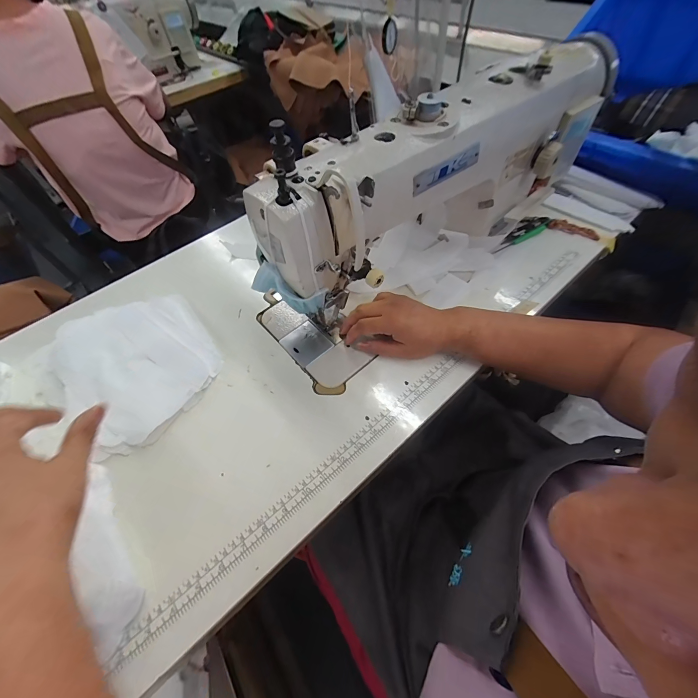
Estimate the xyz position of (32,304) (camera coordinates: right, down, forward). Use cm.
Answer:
(-81.9, -11.5, 82.0)

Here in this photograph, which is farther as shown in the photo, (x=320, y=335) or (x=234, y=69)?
(x=234, y=69)

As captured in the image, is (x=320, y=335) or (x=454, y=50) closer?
(x=320, y=335)

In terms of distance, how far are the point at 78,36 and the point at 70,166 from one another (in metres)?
0.269

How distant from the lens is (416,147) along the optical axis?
1.019 feet

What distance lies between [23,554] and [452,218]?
0.559 metres

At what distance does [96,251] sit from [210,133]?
78.8 centimetres

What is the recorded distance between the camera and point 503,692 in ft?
0.581

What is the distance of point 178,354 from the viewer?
430 millimetres

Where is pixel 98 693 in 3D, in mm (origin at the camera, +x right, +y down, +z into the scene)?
(-136, 187, 172)

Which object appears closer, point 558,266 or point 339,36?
point 558,266

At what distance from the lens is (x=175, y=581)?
0.310 meters

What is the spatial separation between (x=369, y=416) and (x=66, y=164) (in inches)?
38.95

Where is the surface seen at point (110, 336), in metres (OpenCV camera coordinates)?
(-0.331, -0.018, 0.440)

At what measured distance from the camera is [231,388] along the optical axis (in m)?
0.425

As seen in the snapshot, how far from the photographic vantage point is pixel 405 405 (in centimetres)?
39.7

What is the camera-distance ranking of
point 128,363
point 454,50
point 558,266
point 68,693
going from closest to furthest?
point 68,693 < point 128,363 < point 558,266 < point 454,50

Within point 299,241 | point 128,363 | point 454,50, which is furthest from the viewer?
point 454,50

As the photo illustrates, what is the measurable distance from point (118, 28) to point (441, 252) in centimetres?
133.1

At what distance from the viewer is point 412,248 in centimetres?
53.0

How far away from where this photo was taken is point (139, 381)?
1.360 feet

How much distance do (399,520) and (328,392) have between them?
220mm

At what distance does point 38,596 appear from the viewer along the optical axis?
17.2 centimetres
